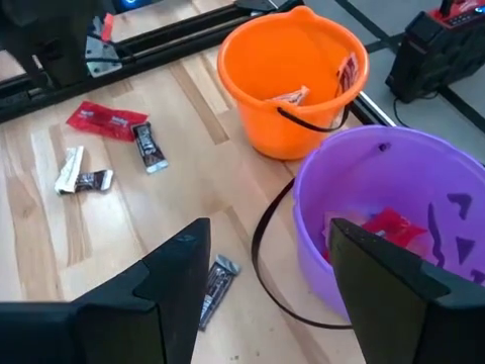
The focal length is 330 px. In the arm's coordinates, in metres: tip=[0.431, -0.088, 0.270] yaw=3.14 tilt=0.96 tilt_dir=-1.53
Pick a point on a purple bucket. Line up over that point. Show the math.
Purple bucket: at (410, 218)
Going straight down, the gripper lands at: (274, 349)
Gap right in the image ≈ 0.160 m
Gap up in the image ≈ 0.129 m
Image right, in the arm's axes = (cos(yaw), sin(yaw)) = (cos(3.14), sin(3.14)) = (-1.000, 0.002)
Image up, in the arm's axes = (-sin(yaw), cos(yaw)) = (-0.002, -1.000)
Move = gap right * image right + gap up * image up = 0.160 * (-1.000, 0.002) + 0.129 * (-0.002, -1.000) = (-0.160, -0.129) m
Goal = tip + move = (0.431, -0.088) + (-0.160, -0.129) = (0.271, -0.217) m
Distance to move = sqrt((-0.160)^2 + (-0.129)^2) = 0.206 m
Lined up to begin with (within 0.02 m)? 0.206 >= 0.02, so no
